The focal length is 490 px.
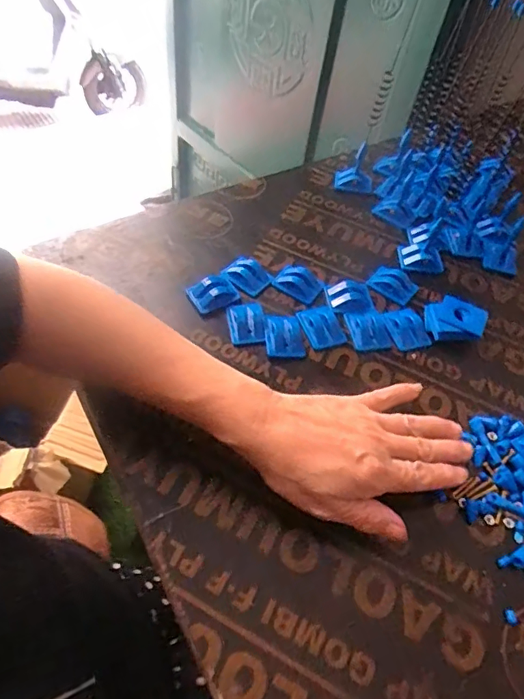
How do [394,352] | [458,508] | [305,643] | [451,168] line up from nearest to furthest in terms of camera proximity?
[305,643], [458,508], [394,352], [451,168]

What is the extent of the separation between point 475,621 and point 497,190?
474 millimetres

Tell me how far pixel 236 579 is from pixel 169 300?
0.248 meters

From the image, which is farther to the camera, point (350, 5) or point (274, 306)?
point (350, 5)

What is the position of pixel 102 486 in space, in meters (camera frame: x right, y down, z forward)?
(-0.340, 0.287, 1.048)

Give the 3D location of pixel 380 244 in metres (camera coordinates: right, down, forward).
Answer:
(0.131, -0.117, 0.541)

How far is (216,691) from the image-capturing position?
0.297m

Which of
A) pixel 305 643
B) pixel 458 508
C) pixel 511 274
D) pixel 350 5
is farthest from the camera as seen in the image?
pixel 350 5

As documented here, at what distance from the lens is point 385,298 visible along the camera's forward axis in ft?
1.596

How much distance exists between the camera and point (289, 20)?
876mm

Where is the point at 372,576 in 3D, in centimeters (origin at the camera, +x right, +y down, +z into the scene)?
(7.4, 15.1, 34.1)

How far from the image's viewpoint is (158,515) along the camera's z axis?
1.147ft

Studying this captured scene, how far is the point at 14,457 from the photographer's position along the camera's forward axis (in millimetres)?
792

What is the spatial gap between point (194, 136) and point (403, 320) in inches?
42.53

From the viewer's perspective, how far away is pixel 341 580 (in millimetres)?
338

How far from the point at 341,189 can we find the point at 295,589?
0.445 metres

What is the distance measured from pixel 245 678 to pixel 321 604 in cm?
6.3

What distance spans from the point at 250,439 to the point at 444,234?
351 mm

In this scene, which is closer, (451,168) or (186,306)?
(186,306)

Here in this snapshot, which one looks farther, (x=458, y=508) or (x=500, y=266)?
(x=500, y=266)

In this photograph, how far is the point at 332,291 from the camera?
1.574ft

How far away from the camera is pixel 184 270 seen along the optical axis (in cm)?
48.6

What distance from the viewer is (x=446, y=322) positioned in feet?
1.489
